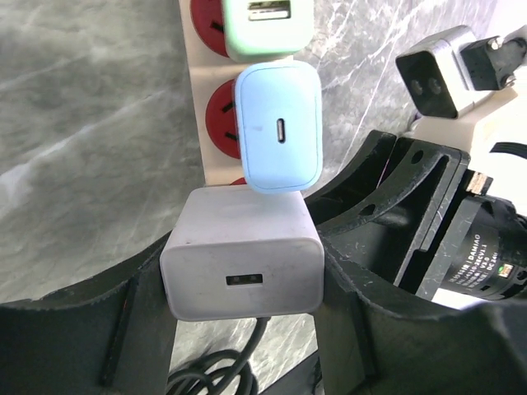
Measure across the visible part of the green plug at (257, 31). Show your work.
Actual size ≈ 3.2 cm
Edge pixels: (224, 31), (313, 31)
Size in the image = 313 - 224 = 89 px
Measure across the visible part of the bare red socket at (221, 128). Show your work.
Actual size ≈ 2.9 cm
Edge pixels: (218, 88), (224, 153)
Size in the image = √((224 - 218)² + (153 - 88)²) = 65 px
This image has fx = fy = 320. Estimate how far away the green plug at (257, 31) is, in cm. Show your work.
Distance from the camera = focal length × actual size / size in the image = 320 × 3.2 / 89 = 11.5 cm
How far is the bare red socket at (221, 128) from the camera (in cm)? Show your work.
Distance from the camera = focal length × actual size / size in the image = 320 × 2.9 / 65 = 14.3 cm
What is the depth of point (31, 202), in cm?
14.2
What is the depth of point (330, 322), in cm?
9.9
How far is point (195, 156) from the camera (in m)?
0.200
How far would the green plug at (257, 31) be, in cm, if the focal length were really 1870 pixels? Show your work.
Distance from the camera = focal length × actual size / size in the image = 1870 × 3.2 / 89 = 67.2 cm
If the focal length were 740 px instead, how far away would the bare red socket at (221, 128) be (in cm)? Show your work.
Distance from the camera = focal length × actual size / size in the image = 740 × 2.9 / 65 = 33.0 cm
